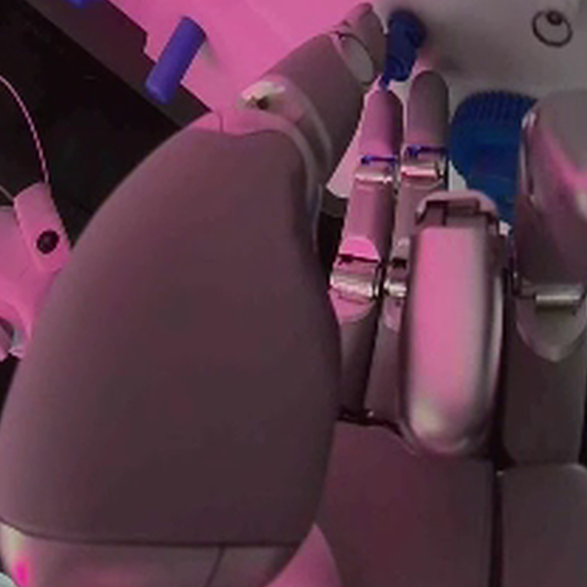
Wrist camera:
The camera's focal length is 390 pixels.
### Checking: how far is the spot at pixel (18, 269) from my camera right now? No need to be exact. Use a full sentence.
In this image, the depth of the spot at pixel (18, 269) is roughly 27 centimetres.

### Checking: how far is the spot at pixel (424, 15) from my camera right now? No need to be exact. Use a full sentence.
In this image, the depth of the spot at pixel (424, 15) is roughly 11 centimetres.

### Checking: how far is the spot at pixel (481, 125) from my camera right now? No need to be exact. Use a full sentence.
In this image, the depth of the spot at pixel (481, 125) is roughly 12 centimetres.

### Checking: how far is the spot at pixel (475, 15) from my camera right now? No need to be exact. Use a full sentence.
In this image, the depth of the spot at pixel (475, 15) is roughly 9 centimetres.

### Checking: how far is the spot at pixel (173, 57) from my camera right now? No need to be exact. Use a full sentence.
In this image, the depth of the spot at pixel (173, 57) is roughly 17 centimetres.

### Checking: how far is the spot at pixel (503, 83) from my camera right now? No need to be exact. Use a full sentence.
In this image, the depth of the spot at pixel (503, 83) is roughly 11 centimetres.

